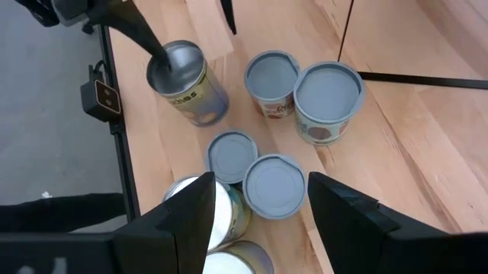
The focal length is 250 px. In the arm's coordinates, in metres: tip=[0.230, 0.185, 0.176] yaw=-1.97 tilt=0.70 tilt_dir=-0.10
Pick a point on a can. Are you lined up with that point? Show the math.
Can: pixel (187, 84)
Where the gripper would land, going straight down: (288, 200)
Offset right in the image ≈ -0.092 m
Offset up in the image ≈ 0.113 m
Image right, in the arm's axes = (cos(yaw), sin(yaw)) = (cos(-1.97), sin(-1.97)) = (-0.389, -0.921)
Image up, in the arm's axes = (-sin(yaw), cos(yaw)) = (0.921, -0.389)
Move = offset right * image right + offset up * image up = -0.092 * (-0.389, -0.921) + 0.113 * (0.921, -0.389) = (0.140, 0.041) m
Goal = tip + move = (0.230, 0.185) + (0.140, 0.041) = (0.370, 0.226) m
Distance to move = sqrt(0.140^2 + 0.041^2) = 0.146 m
Lined up (within 0.02 m)? 0.146 >= 0.02, so no
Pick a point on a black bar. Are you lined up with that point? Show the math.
Black bar: pixel (117, 125)
Where the gripper would land, going straight down: (288, 200)
Offset right in the image ≈ -0.249 m
Offset up in the image ≈ 0.115 m
Image right, in the arm's axes = (cos(yaw), sin(yaw)) = (cos(-1.97), sin(-1.97)) = (-0.389, -0.921)
Image up, in the arm's axes = (-sin(yaw), cos(yaw)) = (0.921, -0.389)
Move = offset right * image right + offset up * image up = -0.249 * (-0.389, -0.921) + 0.115 * (0.921, -0.389) = (0.203, 0.185) m
Goal = tip + move = (0.230, 0.185) + (0.203, 0.185) = (0.433, 0.370) m
Distance to move = sqrt(0.203^2 + 0.185^2) = 0.275 m
Lined up (within 0.02 m)? 0.275 >= 0.02, so no
